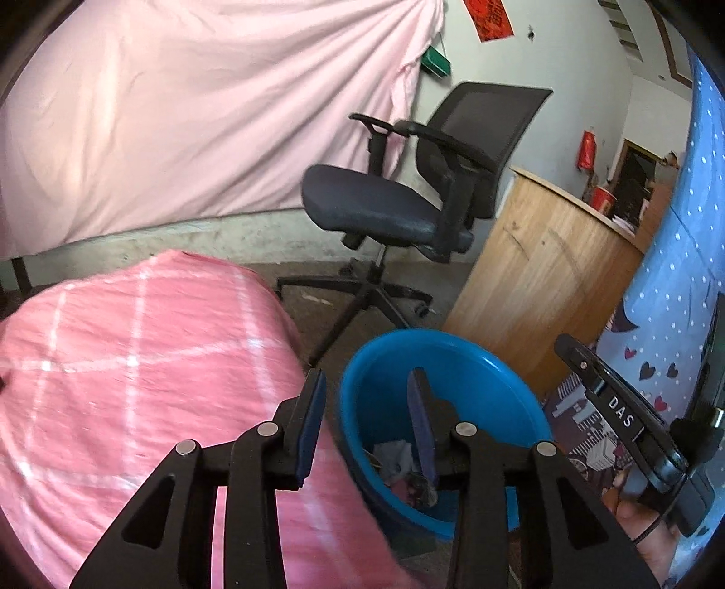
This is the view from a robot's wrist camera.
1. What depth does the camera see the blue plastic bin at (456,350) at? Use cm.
It's 36.8 cm away.
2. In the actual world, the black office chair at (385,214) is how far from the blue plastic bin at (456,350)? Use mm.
approx 346 mm
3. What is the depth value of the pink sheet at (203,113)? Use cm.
Estimated at 66.8 cm.
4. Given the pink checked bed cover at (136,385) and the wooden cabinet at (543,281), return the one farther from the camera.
The wooden cabinet is more distant.
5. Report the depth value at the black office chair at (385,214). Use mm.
Roughly 579 mm from the viewpoint.
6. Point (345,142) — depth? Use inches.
It's about 37.6 in away.
